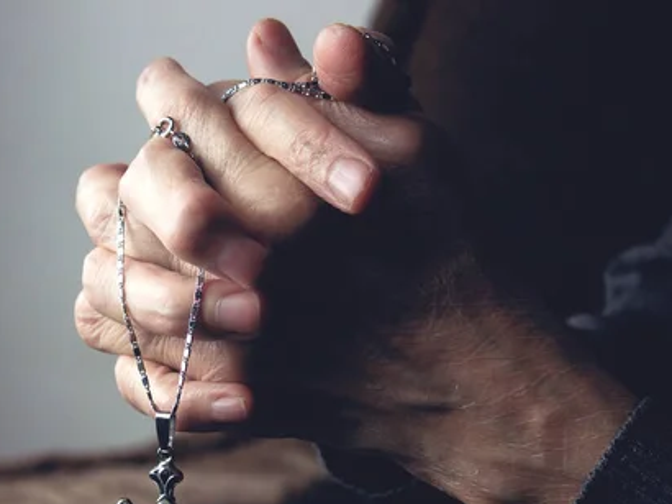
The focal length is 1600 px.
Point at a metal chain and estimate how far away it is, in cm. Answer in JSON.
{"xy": [199, 281], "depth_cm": 46.4}
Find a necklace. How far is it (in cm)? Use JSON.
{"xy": [166, 421], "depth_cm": 48.5}
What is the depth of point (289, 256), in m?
0.461
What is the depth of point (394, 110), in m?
0.480
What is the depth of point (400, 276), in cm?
46.7
